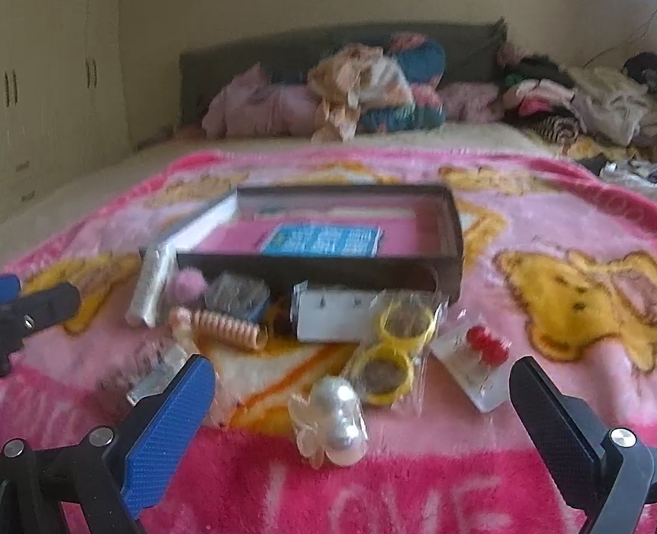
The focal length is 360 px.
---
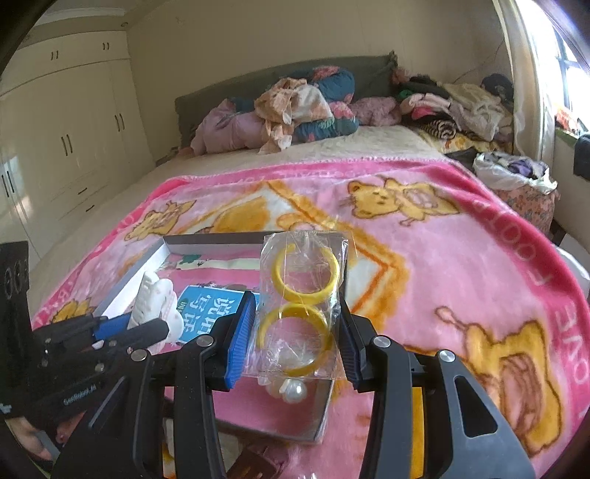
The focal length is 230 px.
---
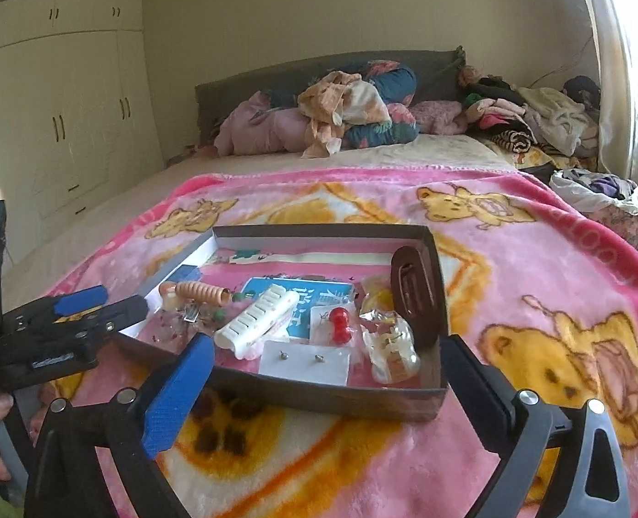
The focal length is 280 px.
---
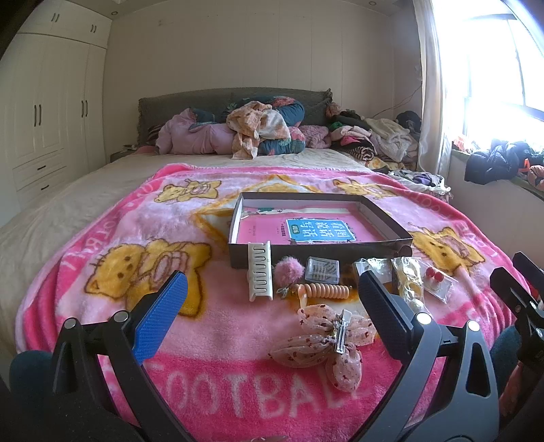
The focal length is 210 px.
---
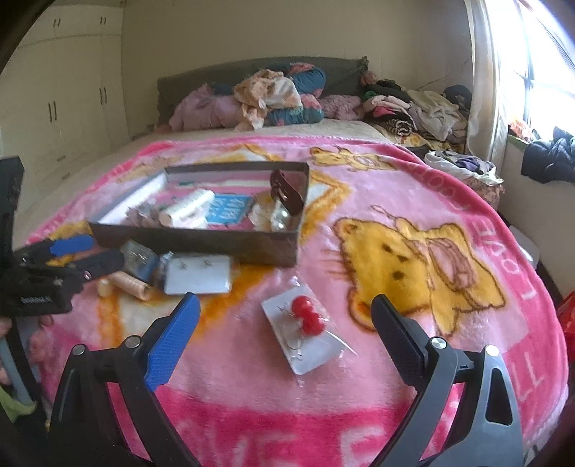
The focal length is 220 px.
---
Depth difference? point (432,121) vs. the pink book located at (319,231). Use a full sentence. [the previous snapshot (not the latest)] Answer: Along the optical axis, point (432,121) is offset behind the pink book located at (319,231) by 94.7 cm.
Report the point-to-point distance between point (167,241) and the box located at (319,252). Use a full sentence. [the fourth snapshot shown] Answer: The straight-line distance between point (167,241) and the box located at (319,252) is 25.7 cm.
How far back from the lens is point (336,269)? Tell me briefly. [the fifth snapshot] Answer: The distance between the lens and point (336,269) is 20.3 cm.
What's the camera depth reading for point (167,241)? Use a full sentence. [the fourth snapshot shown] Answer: Relative to the camera, point (167,241) sits at a depth of 33.8 cm.
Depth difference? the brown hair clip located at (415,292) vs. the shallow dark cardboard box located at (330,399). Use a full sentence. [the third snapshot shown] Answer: The depth of the brown hair clip located at (415,292) minus the depth of the shallow dark cardboard box located at (330,399) comes out to 6.3 cm.
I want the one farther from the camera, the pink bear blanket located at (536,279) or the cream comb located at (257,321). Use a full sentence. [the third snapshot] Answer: Ranking the pink bear blanket located at (536,279) and the cream comb located at (257,321) by depth, the farther comes out as the pink bear blanket.
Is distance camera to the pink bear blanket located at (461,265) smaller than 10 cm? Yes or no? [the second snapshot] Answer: No
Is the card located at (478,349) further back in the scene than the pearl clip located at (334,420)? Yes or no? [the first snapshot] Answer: Yes
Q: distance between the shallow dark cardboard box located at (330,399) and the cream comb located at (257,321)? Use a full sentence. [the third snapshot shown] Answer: The direct distance between the shallow dark cardboard box located at (330,399) and the cream comb located at (257,321) works out to 8.4 cm.
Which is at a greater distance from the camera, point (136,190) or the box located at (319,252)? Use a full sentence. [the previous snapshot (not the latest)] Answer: Looking at point (136,190) and the box located at (319,252), the one further back is point (136,190).
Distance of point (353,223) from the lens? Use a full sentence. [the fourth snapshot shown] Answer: From the look of it, point (353,223) is 42.6 cm from the camera.
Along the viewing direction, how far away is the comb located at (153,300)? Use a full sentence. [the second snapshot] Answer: The comb located at (153,300) appears at a camera distance of 14.4 cm.
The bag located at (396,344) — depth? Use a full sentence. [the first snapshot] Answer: The camera sees the bag located at (396,344) at a depth of 21.0 cm.
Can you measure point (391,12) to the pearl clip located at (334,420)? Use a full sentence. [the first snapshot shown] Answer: The direct distance between point (391,12) and the pearl clip located at (334,420) works out to 247.9 cm.
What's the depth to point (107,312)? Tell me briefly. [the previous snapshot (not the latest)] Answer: Point (107,312) has a depth from the camera of 18.9 cm.
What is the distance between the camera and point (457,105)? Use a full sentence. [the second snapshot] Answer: The estimated depth of point (457,105) from the camera is 98.2 cm.
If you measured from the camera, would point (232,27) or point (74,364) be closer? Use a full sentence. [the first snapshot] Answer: Between point (232,27) and point (74,364), the lens is nearest to point (74,364).
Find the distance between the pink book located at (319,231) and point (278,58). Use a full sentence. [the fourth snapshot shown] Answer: The real-world distance between the pink book located at (319,231) and point (278,58) is approximately 239.3 cm.
